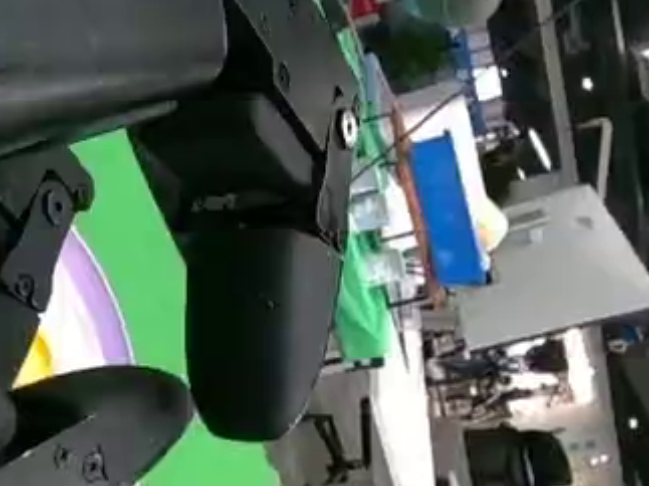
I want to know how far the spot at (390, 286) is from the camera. Around 125.5 centimetres.
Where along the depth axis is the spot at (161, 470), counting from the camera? Around 51.6 centimetres.
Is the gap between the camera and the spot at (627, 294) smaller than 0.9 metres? No.
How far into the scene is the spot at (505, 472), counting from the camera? Around 333.1 centimetres.
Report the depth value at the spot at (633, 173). Around 537.2 centimetres.
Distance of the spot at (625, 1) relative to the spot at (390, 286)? Around 463.2 centimetres.
